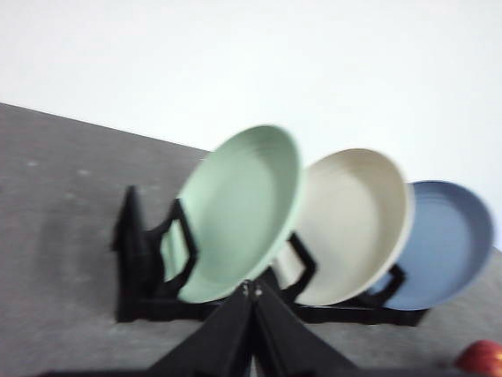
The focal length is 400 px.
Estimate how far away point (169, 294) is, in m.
0.388
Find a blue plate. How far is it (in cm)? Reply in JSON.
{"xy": [445, 253], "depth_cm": 53.1}
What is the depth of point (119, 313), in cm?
36.5
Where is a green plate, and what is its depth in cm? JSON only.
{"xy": [240, 199], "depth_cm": 44.0}
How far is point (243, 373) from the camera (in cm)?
10.7
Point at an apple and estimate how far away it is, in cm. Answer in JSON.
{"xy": [487, 358], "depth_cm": 44.0}
